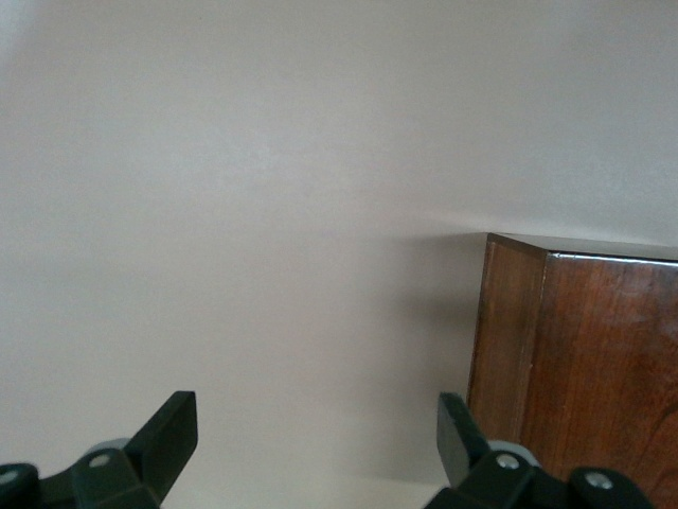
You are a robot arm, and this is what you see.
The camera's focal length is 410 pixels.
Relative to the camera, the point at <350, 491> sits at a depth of 667 mm.
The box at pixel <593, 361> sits 391 mm from the camera.
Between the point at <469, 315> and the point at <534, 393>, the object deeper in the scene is the point at <469, 315>.
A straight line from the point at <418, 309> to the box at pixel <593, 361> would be 258 mm long.
